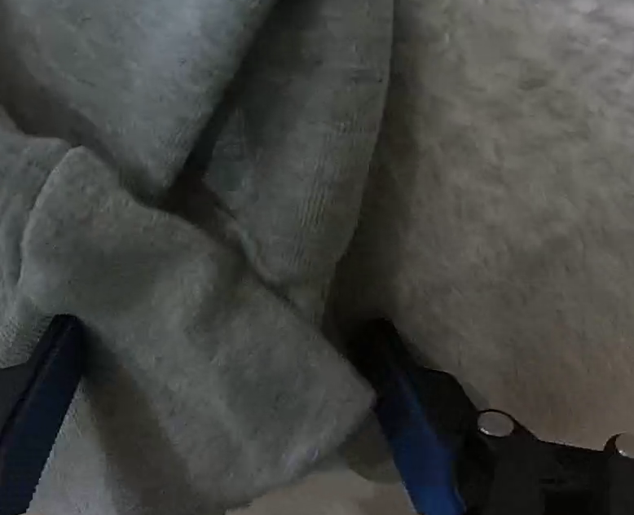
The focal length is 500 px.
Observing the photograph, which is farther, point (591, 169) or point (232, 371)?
point (232, 371)

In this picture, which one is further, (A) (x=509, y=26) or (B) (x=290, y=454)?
(B) (x=290, y=454)

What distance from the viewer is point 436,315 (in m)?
0.106

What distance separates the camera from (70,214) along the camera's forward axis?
0.085 meters

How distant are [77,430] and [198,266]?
5.7cm

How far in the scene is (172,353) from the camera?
0.095 m

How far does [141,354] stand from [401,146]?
0.218ft

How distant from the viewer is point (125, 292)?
0.094 m

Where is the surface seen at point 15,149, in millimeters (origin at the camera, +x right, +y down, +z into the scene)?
(-62, -22, 89)

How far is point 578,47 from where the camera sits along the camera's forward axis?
67 mm

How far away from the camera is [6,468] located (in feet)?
0.212

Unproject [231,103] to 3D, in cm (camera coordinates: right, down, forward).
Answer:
(-1.6, -3.0, 9.3)

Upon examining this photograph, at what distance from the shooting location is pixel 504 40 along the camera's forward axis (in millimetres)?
74

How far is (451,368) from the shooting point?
0.110m

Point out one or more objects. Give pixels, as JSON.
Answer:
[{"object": "cloth", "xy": [94, 72]}]

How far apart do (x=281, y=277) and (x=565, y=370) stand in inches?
2.44

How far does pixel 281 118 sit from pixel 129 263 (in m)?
0.040
